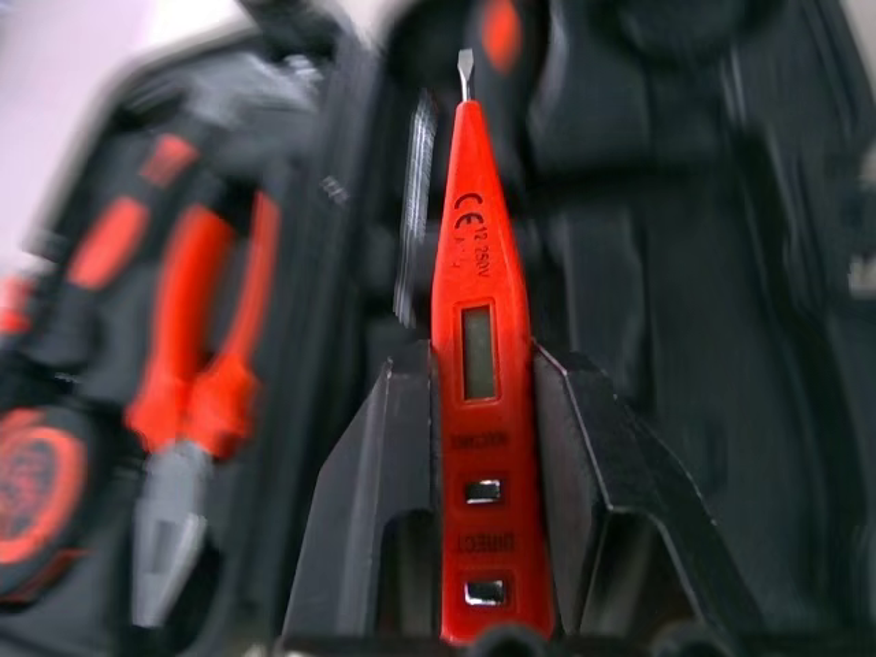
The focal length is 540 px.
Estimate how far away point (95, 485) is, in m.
0.17
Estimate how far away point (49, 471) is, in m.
0.17
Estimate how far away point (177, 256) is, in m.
0.19
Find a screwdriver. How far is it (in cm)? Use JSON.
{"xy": [494, 553], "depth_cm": 7.8}
